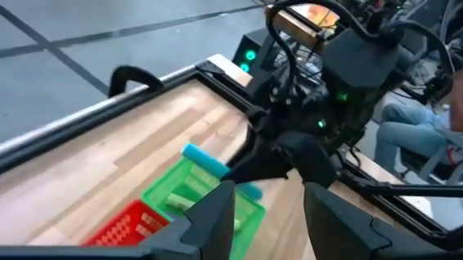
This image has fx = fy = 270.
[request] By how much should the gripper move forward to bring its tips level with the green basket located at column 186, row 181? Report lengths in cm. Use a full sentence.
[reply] The along-axis distance from the fingertips to the green basket located at column 186, row 181 works out to 29.3 cm.
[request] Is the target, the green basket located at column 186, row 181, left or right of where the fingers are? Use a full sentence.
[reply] In the photo, the green basket located at column 186, row 181 is found to the left of the gripper.
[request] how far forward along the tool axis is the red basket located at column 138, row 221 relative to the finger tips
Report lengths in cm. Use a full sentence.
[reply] Moving straight along its axis, the tool tip reaches the level of the red basket located at column 138, row 221 after 19.2 cm.
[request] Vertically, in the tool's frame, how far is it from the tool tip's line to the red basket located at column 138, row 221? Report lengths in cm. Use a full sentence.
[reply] In the end effector frame, the vertical misalignment between the approach axis and the red basket located at column 138, row 221 is 15.0 cm down.
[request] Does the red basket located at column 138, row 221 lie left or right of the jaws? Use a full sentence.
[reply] To center on the red basket located at column 138, row 221, the arm must translate left.
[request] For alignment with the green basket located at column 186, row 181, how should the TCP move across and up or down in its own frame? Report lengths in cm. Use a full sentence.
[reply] The in-plane displacement from the gripper axis to the green basket located at column 186, row 181 amounts to 11.7 cm left and 14.1 cm down.
